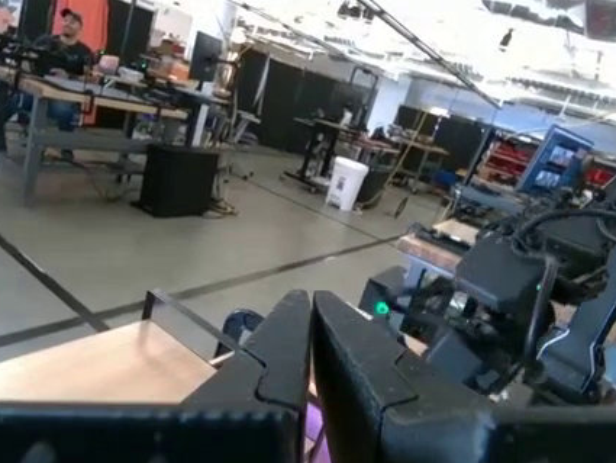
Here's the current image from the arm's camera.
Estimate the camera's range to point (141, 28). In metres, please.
4.54 m
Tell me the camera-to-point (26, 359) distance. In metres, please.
0.34 m
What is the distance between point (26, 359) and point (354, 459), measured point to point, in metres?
0.35 m
